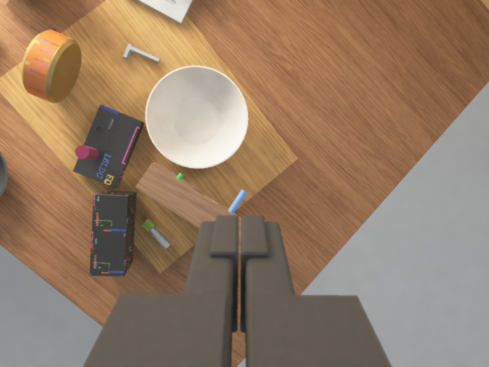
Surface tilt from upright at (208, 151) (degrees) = 55
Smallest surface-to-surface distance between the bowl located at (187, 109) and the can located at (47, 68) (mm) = 105
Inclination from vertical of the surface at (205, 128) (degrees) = 90
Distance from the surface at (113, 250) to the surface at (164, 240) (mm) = 82
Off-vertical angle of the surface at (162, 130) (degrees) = 51
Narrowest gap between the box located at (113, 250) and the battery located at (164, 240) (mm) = 10
